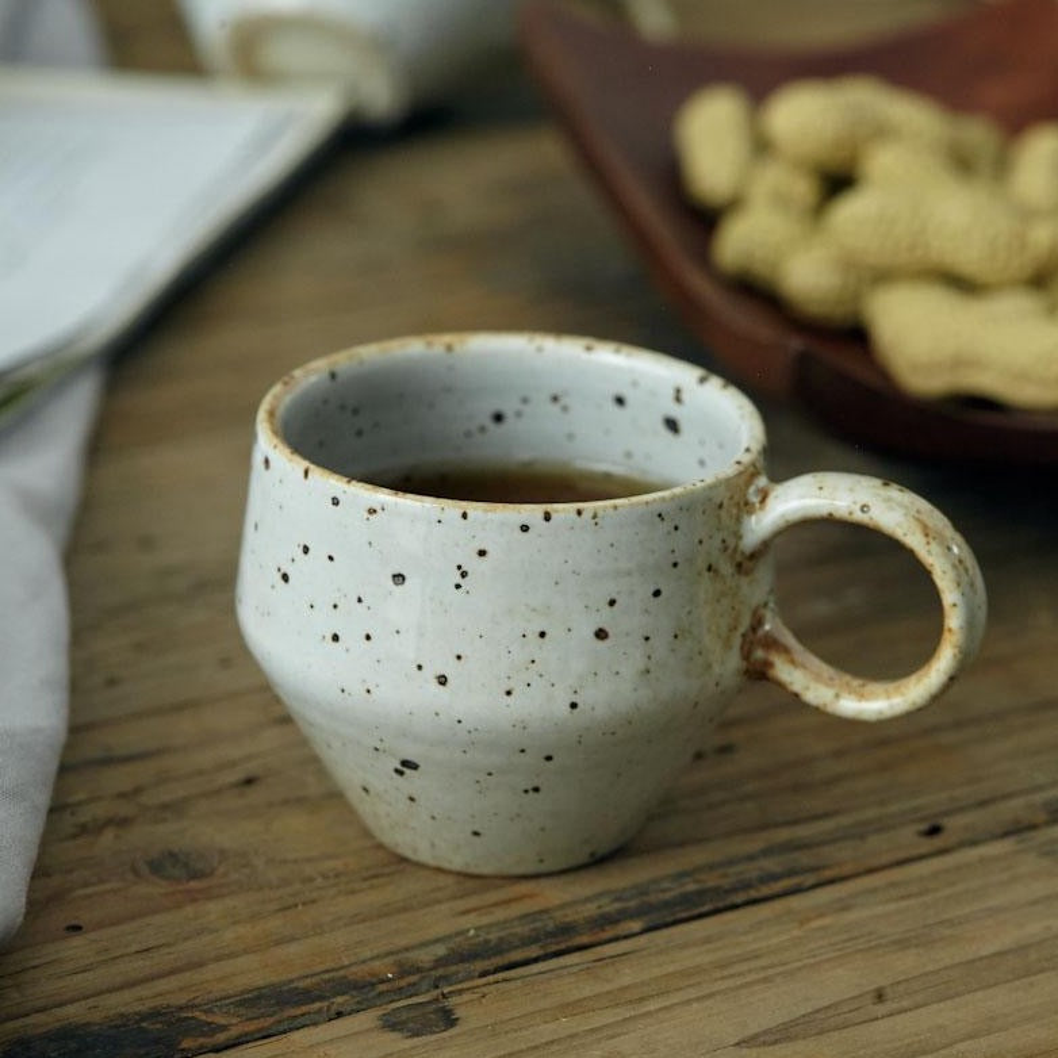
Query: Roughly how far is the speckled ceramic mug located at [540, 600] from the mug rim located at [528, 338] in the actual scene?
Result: 7 cm.
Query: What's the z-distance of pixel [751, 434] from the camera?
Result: 42 cm.
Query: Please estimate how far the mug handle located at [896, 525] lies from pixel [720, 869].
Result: 7 cm.
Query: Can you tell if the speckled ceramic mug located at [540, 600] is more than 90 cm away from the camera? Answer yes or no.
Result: No.
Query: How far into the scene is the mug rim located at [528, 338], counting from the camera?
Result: 45 cm.
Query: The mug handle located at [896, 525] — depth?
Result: 40 cm.
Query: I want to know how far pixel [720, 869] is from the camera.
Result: 44 cm.
